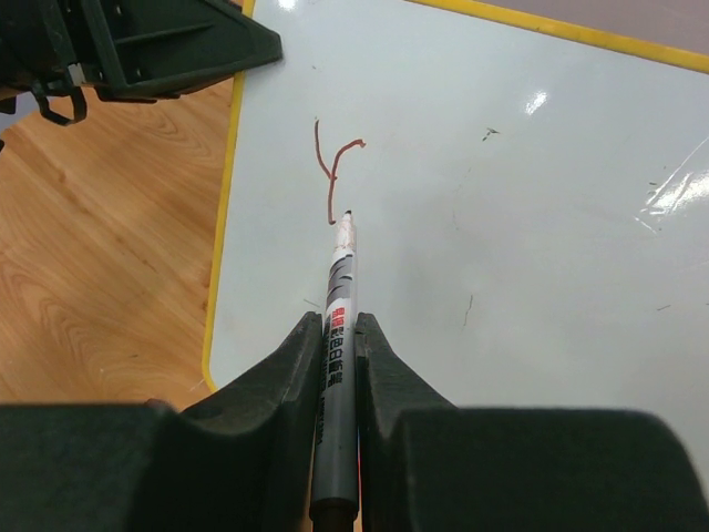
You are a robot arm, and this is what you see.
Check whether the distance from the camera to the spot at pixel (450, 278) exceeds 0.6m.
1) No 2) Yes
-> 1)
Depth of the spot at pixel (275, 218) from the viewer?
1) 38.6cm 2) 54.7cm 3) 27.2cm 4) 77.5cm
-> 3)
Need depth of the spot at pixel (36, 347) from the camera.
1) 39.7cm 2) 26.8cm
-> 1)
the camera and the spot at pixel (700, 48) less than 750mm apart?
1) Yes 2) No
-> 1)
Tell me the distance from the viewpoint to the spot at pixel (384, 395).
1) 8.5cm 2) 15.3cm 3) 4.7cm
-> 1)
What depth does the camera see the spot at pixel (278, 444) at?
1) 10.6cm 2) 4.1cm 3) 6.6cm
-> 3)
